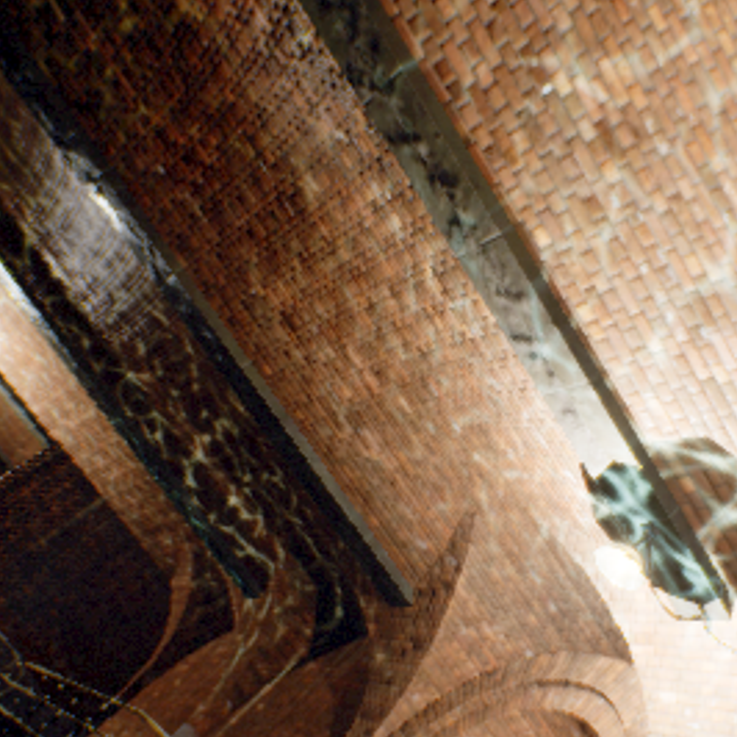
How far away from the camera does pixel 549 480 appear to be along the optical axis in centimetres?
803

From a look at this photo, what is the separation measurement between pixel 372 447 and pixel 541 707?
11.2 ft

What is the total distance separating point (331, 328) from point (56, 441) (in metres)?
11.5

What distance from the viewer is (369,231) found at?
8078 mm

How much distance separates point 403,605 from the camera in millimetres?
11116

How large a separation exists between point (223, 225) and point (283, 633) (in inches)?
301

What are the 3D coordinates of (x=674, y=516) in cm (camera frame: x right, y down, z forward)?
(239, 116, 652)

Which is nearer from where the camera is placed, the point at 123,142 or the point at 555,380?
the point at 555,380

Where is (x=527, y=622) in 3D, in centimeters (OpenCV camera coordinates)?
(186, 295, 986)

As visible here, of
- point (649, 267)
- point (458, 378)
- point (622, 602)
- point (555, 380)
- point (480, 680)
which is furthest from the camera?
point (480, 680)

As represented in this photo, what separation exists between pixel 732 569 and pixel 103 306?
33.0 ft

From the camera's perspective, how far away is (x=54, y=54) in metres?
10.0

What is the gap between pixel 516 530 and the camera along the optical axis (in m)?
9.14

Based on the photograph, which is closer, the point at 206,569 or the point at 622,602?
the point at 622,602

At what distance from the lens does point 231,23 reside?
7938 mm

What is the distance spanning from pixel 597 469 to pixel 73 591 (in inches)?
572

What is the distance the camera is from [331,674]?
13.4 m

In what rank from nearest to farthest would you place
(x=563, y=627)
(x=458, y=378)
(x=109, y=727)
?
(x=458, y=378) < (x=563, y=627) < (x=109, y=727)

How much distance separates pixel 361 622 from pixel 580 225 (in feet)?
31.2

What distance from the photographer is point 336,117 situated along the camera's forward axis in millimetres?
7373

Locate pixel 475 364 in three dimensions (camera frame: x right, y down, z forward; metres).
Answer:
(1.00, -0.01, 7.91)

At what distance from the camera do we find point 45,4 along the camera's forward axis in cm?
971

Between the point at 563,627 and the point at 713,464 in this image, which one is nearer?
the point at 713,464
